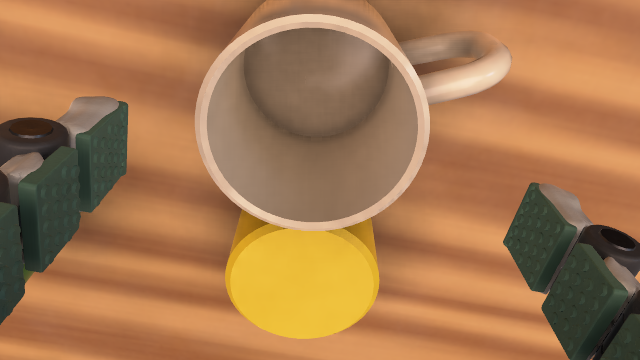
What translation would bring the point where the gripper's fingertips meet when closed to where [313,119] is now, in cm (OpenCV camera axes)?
(-0.6, -2.9, 10.1)

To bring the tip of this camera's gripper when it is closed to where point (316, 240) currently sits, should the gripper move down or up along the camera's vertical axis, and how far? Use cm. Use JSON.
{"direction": "down", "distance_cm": 2.9}

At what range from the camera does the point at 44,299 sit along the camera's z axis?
318mm

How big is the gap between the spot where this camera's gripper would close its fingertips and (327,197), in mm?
56

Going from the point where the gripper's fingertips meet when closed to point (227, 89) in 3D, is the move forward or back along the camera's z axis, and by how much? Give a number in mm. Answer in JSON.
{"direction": "forward", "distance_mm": 54}

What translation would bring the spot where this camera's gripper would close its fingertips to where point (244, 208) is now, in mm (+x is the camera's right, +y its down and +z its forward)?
(-30, 12, 38)

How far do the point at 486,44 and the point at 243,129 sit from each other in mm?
103

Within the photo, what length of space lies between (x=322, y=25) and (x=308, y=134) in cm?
10.2

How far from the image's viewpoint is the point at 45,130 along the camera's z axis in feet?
0.372

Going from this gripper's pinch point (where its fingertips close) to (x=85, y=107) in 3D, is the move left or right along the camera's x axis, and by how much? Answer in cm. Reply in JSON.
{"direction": "left", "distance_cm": 6.2}

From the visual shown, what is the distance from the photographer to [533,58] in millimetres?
241

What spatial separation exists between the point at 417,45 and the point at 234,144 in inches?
3.46

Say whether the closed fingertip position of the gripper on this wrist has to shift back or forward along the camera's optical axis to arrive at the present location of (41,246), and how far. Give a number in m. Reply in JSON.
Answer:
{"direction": "back", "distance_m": 0.045}

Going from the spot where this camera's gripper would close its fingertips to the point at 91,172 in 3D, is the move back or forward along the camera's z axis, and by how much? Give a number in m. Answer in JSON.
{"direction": "back", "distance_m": 0.026}

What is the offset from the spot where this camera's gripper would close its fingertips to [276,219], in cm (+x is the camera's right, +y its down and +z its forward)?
(-1.9, 1.6, 4.0)

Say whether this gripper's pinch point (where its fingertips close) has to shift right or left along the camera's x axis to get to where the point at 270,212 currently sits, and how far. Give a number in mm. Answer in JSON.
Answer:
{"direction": "left", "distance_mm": 21}

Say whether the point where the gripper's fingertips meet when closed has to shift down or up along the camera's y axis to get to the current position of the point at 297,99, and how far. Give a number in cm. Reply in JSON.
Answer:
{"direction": "up", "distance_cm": 3.8}

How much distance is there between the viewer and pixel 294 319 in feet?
0.849

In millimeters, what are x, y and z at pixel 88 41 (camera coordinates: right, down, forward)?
(-109, -65, 239)

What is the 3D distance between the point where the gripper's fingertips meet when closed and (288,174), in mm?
71
